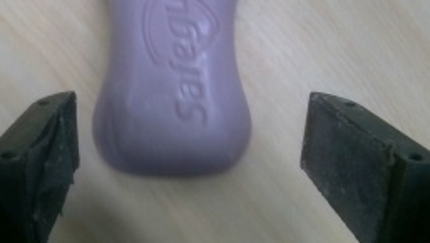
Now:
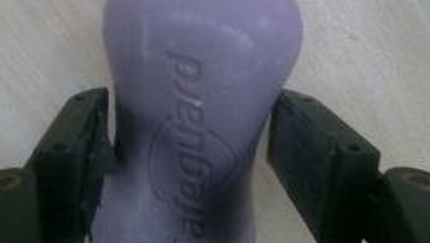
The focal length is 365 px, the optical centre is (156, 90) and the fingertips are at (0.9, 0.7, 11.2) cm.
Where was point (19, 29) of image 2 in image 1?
out of view
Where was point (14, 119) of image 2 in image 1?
[17, 60]
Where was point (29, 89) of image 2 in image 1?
[31, 30]
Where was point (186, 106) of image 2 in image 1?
out of view
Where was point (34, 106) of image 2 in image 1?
[35, 44]
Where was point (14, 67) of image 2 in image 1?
[17, 11]
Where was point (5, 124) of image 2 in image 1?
[10, 66]
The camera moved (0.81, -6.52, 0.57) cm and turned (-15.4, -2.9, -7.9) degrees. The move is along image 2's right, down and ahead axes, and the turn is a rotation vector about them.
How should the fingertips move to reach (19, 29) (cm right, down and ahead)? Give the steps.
Match in image 1: out of view, so can't triangulate
Depth ≈ 11.8 cm
Right of the camera = (x - centre x) · depth / focal length = (19 - 156) · 11.8 / 365 = -4.4 cm
Down from the camera = (y - centre y) · depth / focal length = (29 - 90) · 11.8 / 365 = -2.0 cm
From the fingertips = (right, down, depth) - fingertips = (-4.4, -2.0, 11.8) - (0.9, 0.7, 11.2) = (-5.3, -2.7, 0.6) cm
Would closing now pinch that exact spot? no
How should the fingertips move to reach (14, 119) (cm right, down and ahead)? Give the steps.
Match in image 1: (17, 60)
Lens distortion: small
Corrected for the turn = (17, 60) rotated by (15.4, 2.9, 7.9) degrees = (42, -61)
Disparity in y = -61 - 119 = -180 px
Pixels from centre = -61 - 90 = -151 px
Depth = (focal length · move down - pixels from centre · move ahead) / disparity = (365 · (-6.52) - (-151) · 0.57) / (-180) = (-2379.8 - (-86.07)) / (-180) = -2293.73 / (-180) = 12.7 cm
Right of the camera = (x - centre x) · depth / focal length = (14 - 156) · 12.7 / 365 = -4.9 cm
Down from the camera = (y - centre y) · depth / focal length = (119 - 90) · 12.7 / 365 = 1.0 cm
From the fingertips = (right, down, depth) - fingertips = (-4.9, 1.0, 12.7) - (0.9, 0.7, 11.2) = (-5.8, 0.3, 1.5) cm
Would closing now pinch that exact spot? no
